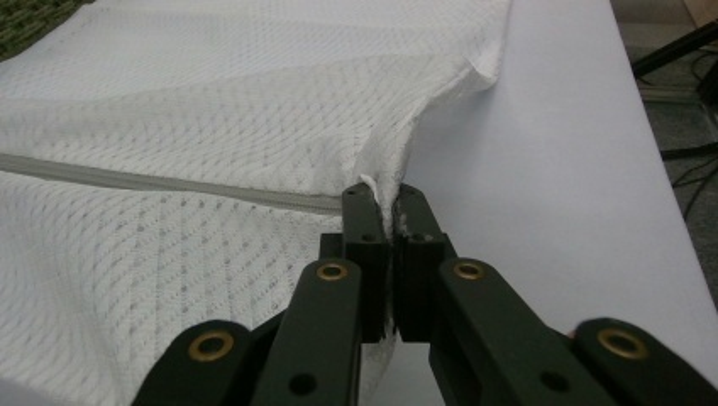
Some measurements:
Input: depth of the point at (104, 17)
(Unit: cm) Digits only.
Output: 34.3
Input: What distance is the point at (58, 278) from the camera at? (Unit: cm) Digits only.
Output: 16.3
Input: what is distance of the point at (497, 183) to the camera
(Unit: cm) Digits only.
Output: 17.9
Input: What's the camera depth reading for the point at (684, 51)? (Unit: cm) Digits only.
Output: 112.5
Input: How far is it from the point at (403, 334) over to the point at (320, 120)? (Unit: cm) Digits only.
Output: 13.2
